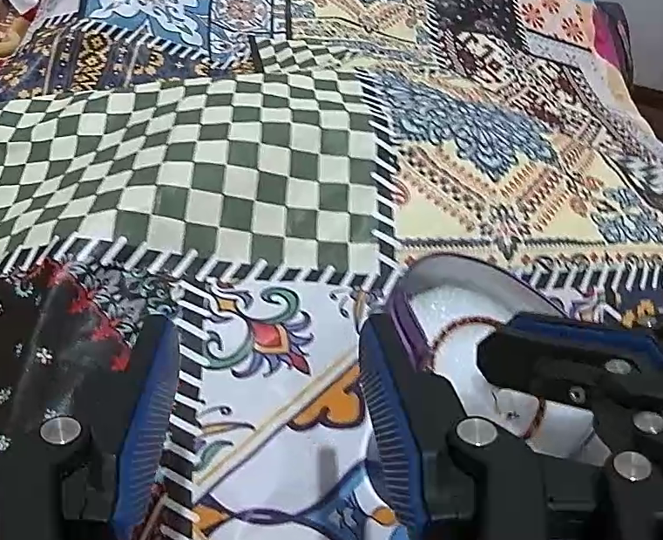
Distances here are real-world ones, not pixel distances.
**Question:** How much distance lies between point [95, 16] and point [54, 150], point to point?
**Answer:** Approximately 21.8 cm.

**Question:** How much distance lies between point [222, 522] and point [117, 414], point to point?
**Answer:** Approximately 9.0 cm.

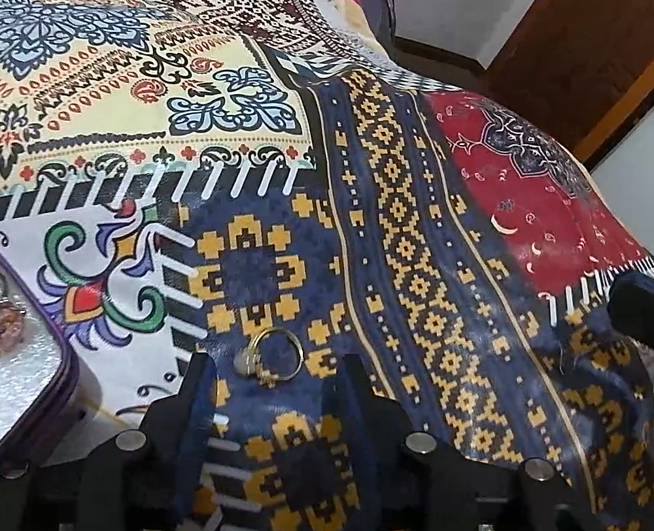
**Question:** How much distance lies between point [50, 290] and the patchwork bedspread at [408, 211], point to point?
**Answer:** Approximately 15.0 cm.

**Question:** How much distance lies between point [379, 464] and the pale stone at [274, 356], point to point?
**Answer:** Approximately 6.5 cm.

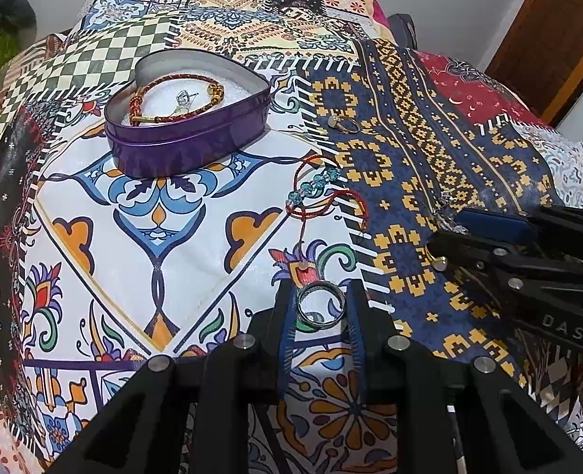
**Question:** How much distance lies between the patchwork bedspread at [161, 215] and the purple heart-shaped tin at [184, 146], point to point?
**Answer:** Approximately 3.7 cm.

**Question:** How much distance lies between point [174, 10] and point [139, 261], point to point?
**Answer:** Approximately 29.4 cm.

